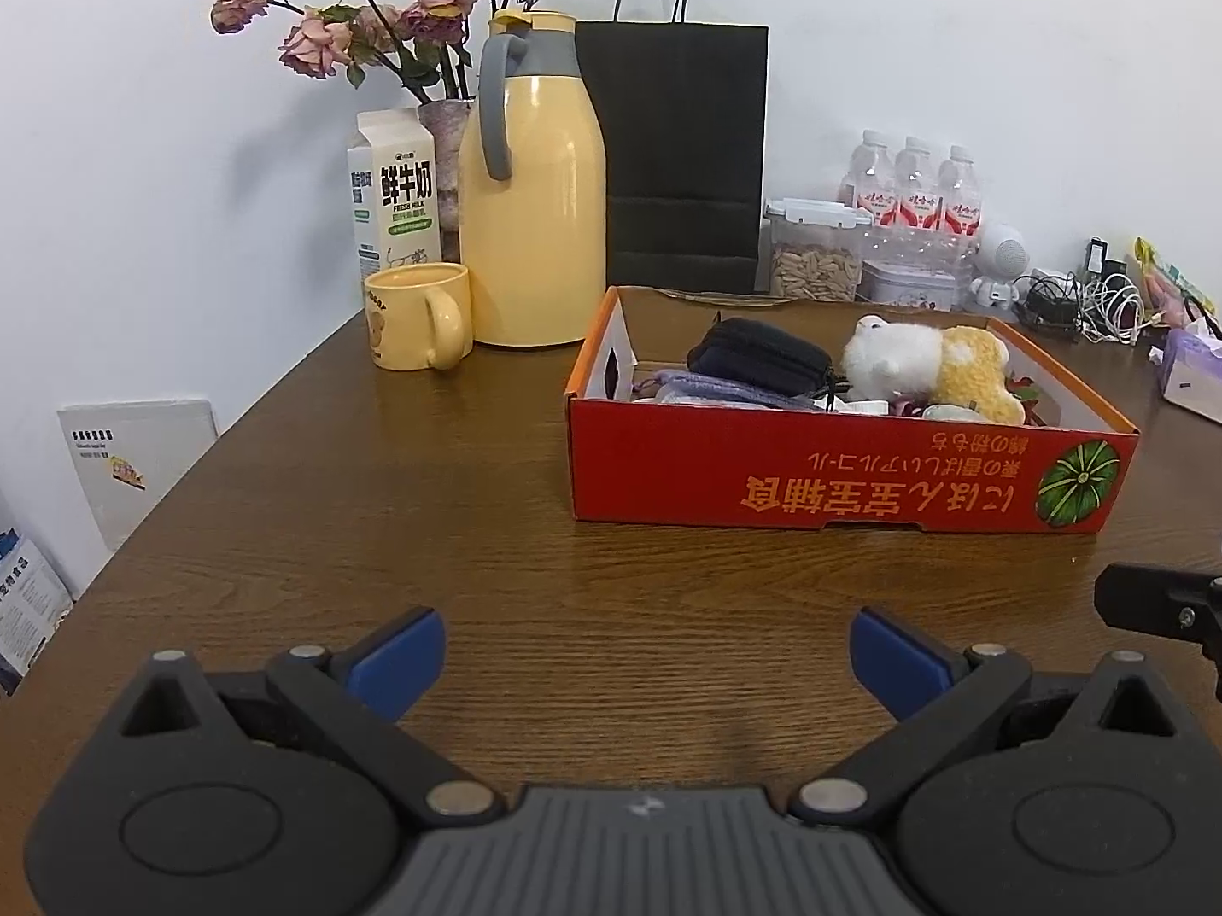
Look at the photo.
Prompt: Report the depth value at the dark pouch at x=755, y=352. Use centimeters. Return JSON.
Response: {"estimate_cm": 34.0}

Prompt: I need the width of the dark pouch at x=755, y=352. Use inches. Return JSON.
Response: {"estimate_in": 1.4}

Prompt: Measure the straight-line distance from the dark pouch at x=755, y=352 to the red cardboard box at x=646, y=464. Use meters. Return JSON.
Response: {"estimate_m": 0.088}

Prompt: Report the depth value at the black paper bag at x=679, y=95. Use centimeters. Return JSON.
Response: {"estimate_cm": 60.8}

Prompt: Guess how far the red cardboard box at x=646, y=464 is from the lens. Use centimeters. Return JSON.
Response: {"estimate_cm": 31.6}

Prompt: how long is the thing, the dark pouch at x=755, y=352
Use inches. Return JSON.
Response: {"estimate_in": 3.0}

